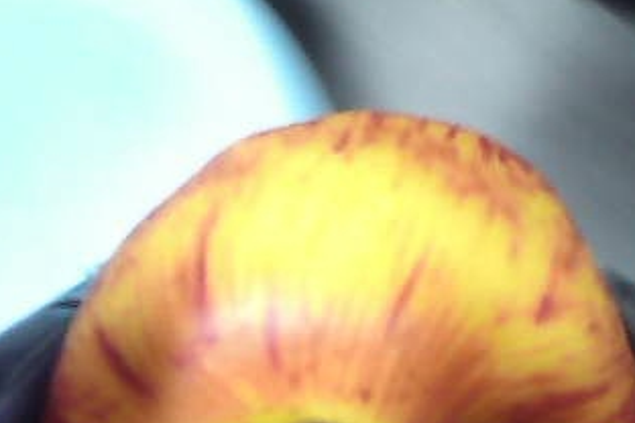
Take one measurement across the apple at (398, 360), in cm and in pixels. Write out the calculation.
Actual span ≈ 5.9 cm
Edges: (60, 360), (633, 360)
Span in the image = 633 - 60 = 573 px
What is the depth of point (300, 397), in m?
0.08
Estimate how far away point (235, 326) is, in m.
0.08
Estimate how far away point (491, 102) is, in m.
0.26
